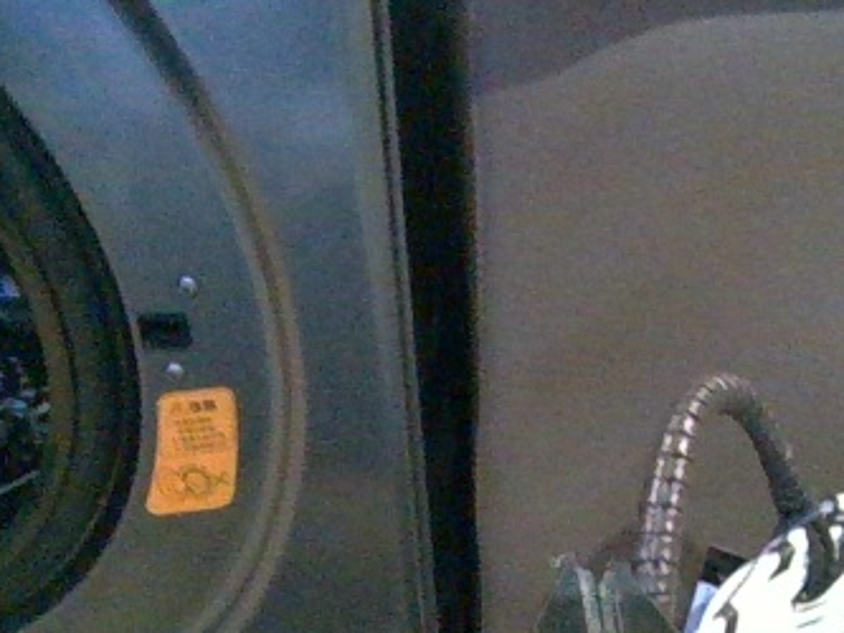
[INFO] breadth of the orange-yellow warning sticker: 3.3 centimetres
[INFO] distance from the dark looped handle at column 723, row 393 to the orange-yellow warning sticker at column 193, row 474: 23.6 centimetres
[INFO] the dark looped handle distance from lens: 27.4 centimetres
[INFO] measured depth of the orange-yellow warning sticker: 41.6 centimetres
